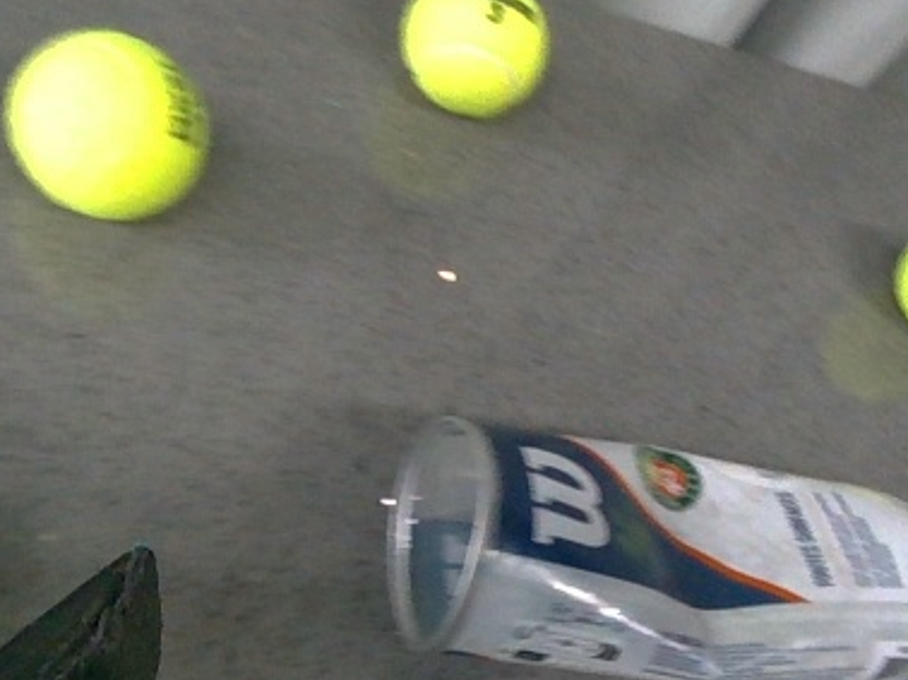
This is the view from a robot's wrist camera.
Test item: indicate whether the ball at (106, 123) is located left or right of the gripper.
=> left
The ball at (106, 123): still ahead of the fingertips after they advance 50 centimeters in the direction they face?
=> nope
